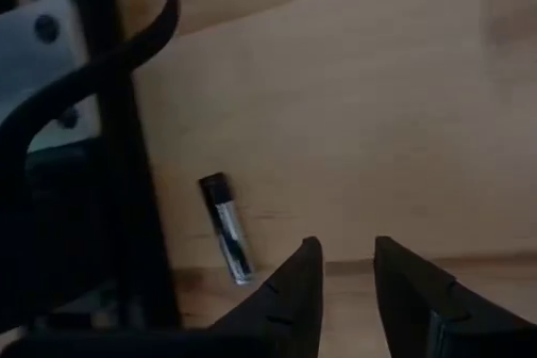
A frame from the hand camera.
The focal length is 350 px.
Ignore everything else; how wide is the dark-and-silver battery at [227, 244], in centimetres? 1.2
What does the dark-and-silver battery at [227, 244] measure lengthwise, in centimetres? 4.7
